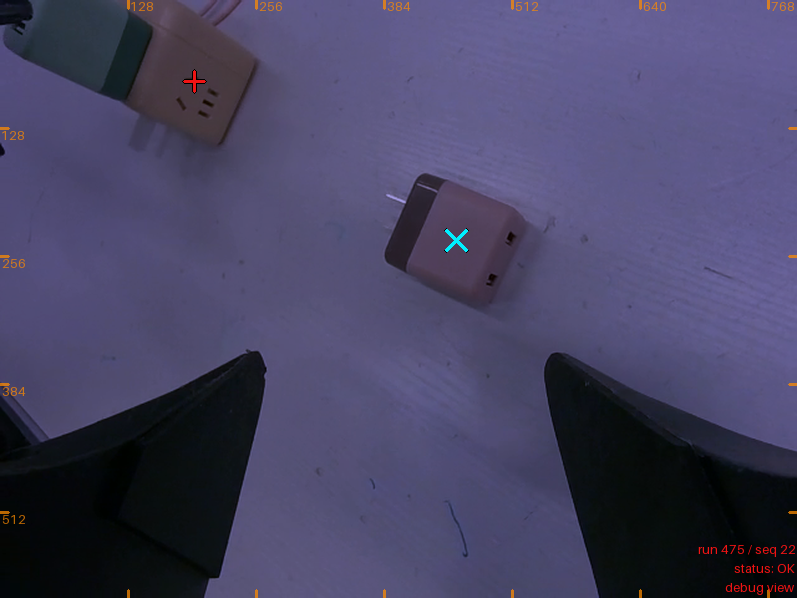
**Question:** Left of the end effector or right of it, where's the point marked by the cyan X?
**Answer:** right

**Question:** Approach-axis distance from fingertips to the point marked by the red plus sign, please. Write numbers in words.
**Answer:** seven inches

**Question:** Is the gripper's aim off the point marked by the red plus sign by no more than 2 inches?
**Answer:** no

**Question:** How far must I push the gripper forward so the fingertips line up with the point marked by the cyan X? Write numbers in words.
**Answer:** two inches

